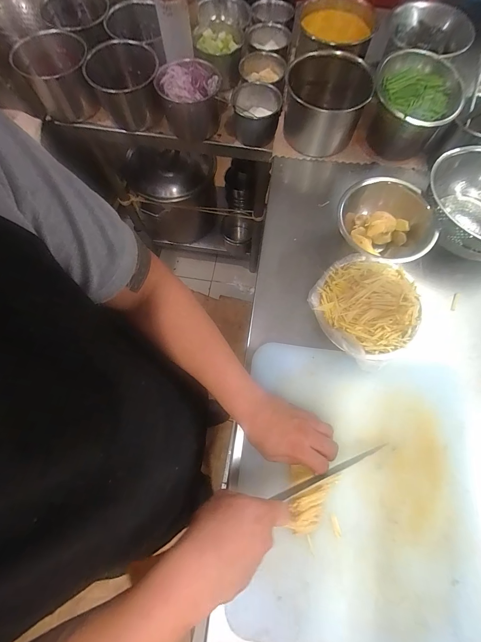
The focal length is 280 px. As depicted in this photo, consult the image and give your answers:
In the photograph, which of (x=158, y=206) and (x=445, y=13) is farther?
(x=158, y=206)

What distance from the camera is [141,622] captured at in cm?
22.3

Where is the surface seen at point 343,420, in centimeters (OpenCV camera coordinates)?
(16.2, 15.6, 44.9)

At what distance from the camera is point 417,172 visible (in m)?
0.629

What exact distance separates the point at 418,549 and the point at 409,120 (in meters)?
0.706

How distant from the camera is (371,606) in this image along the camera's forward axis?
0.373m

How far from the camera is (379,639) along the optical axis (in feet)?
1.183

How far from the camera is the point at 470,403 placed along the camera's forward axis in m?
0.463

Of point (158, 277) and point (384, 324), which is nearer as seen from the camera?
point (158, 277)

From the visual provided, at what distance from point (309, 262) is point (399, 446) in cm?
38.8

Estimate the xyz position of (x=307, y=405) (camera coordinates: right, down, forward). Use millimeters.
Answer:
(107, 136, 458)

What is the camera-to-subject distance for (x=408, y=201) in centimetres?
53.2

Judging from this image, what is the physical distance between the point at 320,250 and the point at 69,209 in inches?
19.21

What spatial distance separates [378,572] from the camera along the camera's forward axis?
1.266 feet

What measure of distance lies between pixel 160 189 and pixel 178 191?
0.226 feet

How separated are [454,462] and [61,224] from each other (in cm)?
57.6

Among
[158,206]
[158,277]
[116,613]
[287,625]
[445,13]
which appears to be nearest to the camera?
[116,613]

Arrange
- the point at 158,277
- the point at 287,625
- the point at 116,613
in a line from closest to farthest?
the point at 116,613, the point at 158,277, the point at 287,625

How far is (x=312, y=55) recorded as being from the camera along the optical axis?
57.9 centimetres

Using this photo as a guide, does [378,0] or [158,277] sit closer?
[158,277]

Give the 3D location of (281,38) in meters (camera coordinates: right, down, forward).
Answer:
(0.110, -0.759, 0.765)

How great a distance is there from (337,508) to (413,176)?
674 mm

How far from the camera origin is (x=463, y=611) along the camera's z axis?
14.45 inches
